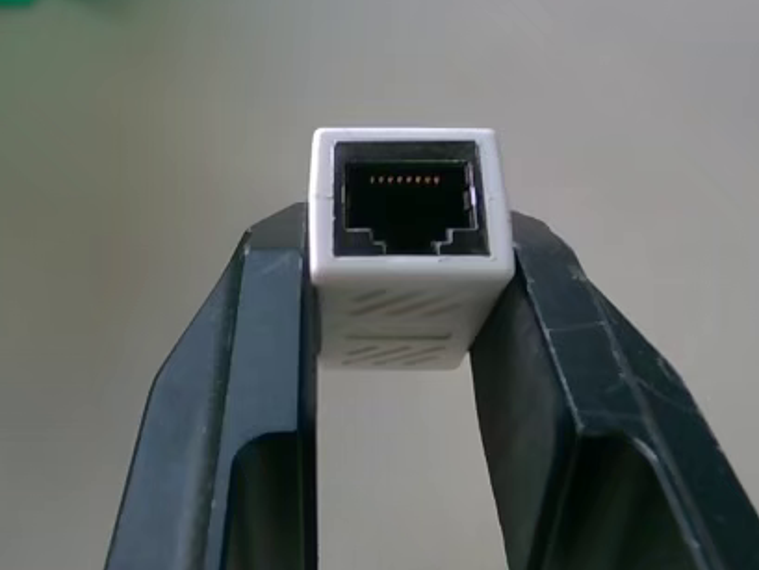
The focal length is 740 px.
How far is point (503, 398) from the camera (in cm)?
7.6
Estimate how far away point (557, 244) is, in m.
0.080
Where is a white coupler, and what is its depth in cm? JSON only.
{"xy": [405, 233], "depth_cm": 8.0}
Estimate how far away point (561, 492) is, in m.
0.063
